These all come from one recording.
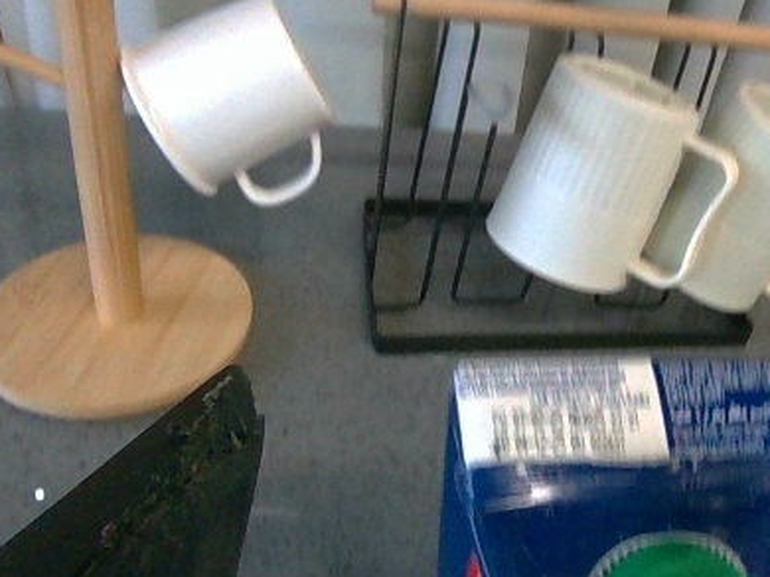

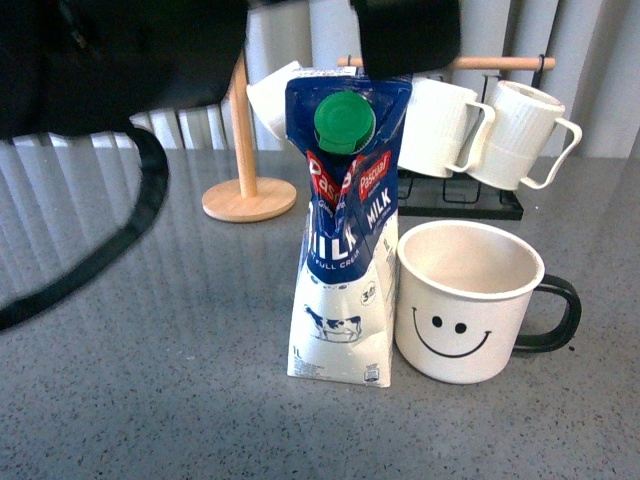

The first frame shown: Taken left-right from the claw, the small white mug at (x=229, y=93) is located 12.1cm to the left.
